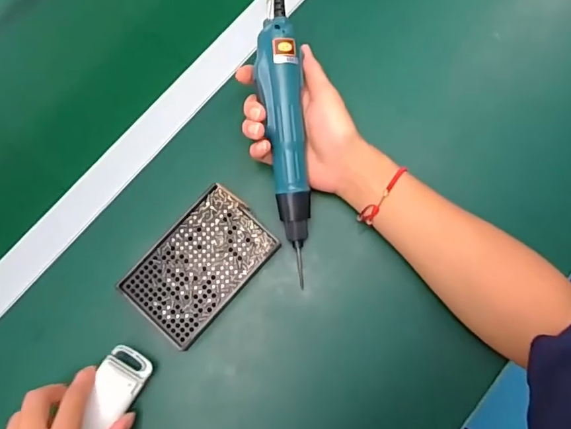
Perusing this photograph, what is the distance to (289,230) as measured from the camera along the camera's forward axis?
445 millimetres

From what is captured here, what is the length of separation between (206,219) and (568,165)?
1.280ft

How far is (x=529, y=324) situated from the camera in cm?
38.7

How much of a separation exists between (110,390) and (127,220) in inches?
6.67

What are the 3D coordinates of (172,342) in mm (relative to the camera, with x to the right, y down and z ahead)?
(-105, 119, 434)

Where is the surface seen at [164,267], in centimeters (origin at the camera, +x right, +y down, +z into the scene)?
(-11.6, 5.1, 44.8)

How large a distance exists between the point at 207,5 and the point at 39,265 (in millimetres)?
788

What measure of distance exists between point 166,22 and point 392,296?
84.1 centimetres

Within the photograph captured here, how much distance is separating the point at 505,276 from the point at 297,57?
0.267 metres

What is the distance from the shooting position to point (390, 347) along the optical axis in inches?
17.56

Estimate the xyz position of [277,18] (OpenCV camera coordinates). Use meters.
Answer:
(-0.007, -0.181, 0.428)

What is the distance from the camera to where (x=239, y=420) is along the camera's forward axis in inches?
17.29

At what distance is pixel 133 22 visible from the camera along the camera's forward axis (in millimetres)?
985

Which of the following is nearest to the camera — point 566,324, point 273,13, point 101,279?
point 566,324

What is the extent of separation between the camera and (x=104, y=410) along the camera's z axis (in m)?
0.398

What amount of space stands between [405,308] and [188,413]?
0.749ft

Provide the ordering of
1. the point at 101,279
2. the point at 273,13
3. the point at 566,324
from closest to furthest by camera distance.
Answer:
the point at 566,324 → the point at 273,13 → the point at 101,279

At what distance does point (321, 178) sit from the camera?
1.475 feet

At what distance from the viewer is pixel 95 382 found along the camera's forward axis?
1.327 feet

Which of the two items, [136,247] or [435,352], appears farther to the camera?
[136,247]

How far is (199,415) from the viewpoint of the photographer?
0.436m

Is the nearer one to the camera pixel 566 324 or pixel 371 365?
pixel 566 324
